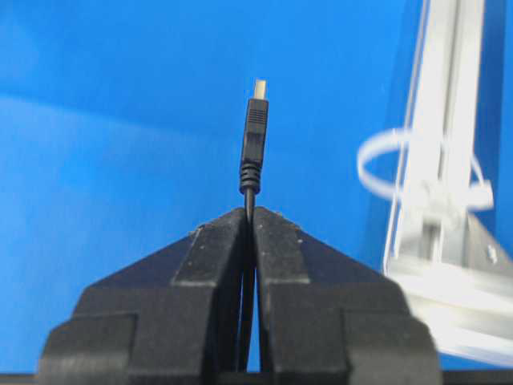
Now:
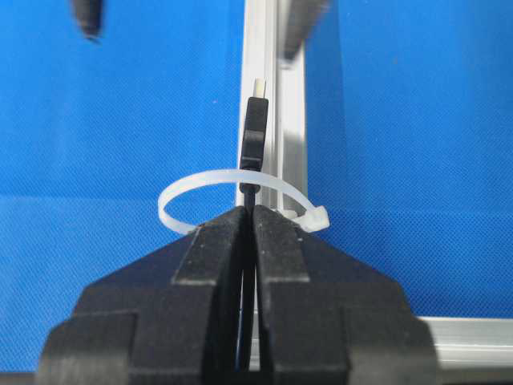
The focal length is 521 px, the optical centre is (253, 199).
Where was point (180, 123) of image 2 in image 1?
[349, 101]
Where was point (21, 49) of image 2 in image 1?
[216, 16]
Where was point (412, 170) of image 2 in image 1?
out of view
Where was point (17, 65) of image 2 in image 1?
[211, 29]
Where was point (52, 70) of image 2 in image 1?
[241, 38]
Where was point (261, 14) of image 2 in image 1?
[442, 14]
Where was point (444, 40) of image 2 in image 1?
out of view
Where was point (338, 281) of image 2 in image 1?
on the gripper
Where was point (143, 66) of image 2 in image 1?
[320, 46]
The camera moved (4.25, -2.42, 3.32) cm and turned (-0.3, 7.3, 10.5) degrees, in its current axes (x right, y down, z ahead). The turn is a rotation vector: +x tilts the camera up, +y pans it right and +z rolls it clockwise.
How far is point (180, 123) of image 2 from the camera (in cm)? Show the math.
Same point in image 1: (349, 101)
Lens distortion: small
Corrected for the turn = (349, 101) rotated by (0.3, -7.3, -10.5) degrees = (263, 90)
Shift in x = 263 − 180 = 83 px
Pixels from centre = 263 − 253 = 10 px
Depth = (focal length × move right − pixels from centre × move ahead) ÷ shift = (521 × 4.25 − 10 × 3.32) ÷ 83 = (2214.25 − 33.2) ÷ 83 = 2181.05 ÷ 83 = 26.3 cm
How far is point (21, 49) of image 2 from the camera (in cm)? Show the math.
Same point in image 1: (216, 16)
Lens distortion: small
Corrected for the turn = (216, 16) rotated by (0.3, -7.3, -10.5) degrees = (114, 25)
Shift in x = 114 − 21 = 93 px
Pixels from centre = 114 − 253 = -139 px
Depth = (focal length × move right − pixels from centre × move ahead) ÷ shift = (521 × 4.25 − (-139) × 3.32) ÷ 93 = (2214.25 − (-461.48)) ÷ 93 = 2675.73 ÷ 93 = 28.8 cm
